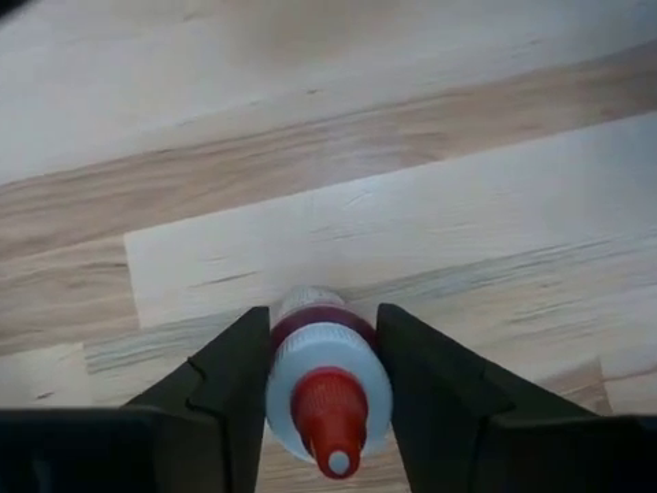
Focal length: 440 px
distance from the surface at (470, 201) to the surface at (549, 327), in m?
0.058m
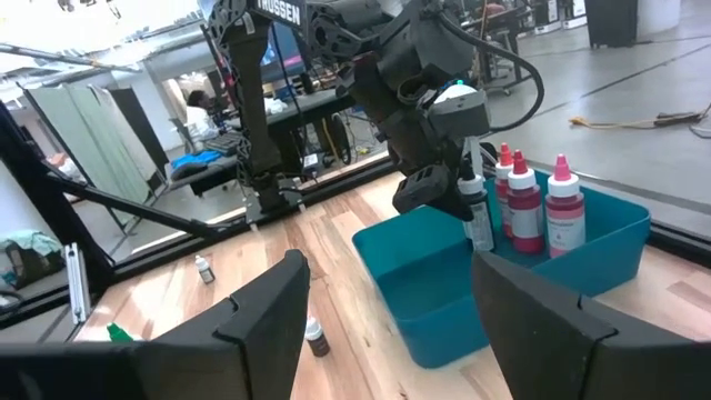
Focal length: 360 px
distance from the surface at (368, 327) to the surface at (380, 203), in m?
0.325m
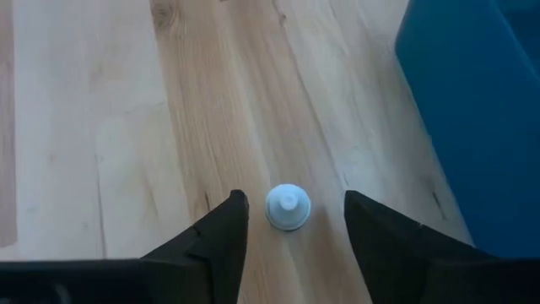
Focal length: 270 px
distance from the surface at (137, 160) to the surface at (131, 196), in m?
0.019m
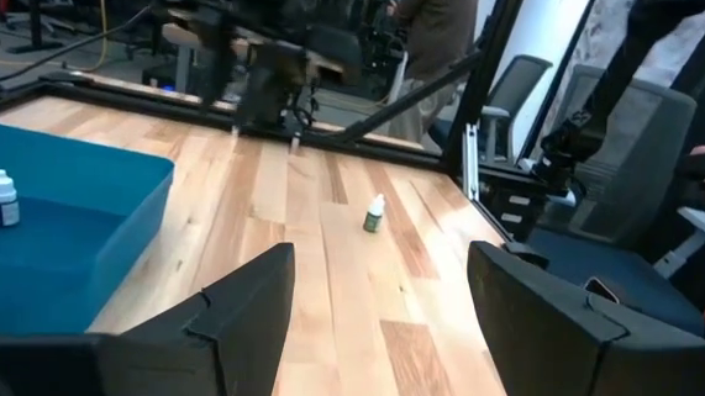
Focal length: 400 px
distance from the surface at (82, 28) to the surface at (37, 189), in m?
5.164m
